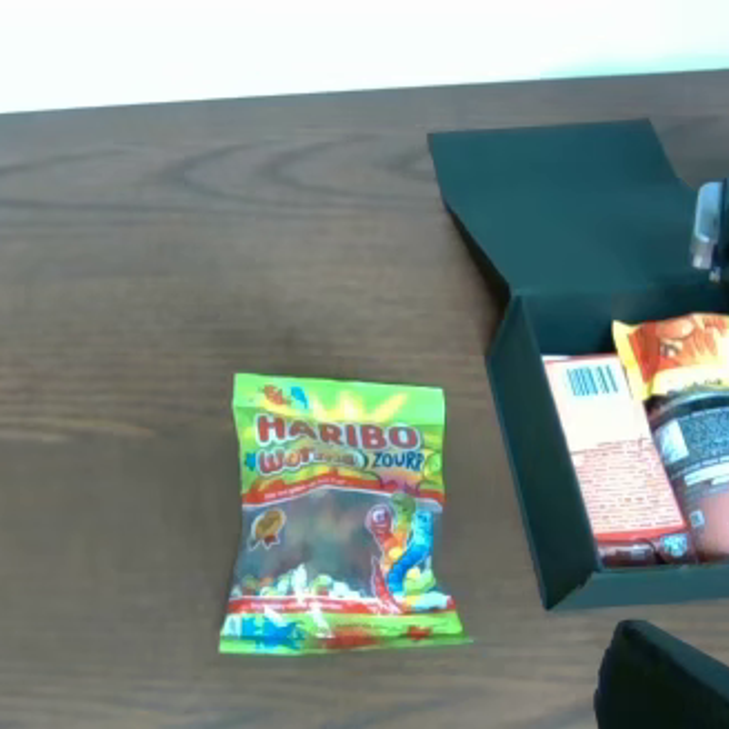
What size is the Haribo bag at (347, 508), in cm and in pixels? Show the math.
True size ≈ 17.0 cm
Opposite edges: (342, 648), (353, 381)
Size in pixels = √((353 - 342)² + (648 - 381)²) = 267 px
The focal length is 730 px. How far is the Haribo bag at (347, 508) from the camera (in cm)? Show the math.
Distance from the camera = focal length × true size / size in pixels = 730 × 17.0 / 267 = 46.5 cm
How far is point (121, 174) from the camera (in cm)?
62.3
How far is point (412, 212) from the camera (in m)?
0.59
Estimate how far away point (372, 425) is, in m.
0.47
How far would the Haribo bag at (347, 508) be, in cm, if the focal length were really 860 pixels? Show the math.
Distance from the camera = focal length × true size / size in pixels = 860 × 17.0 / 267 = 54.8 cm
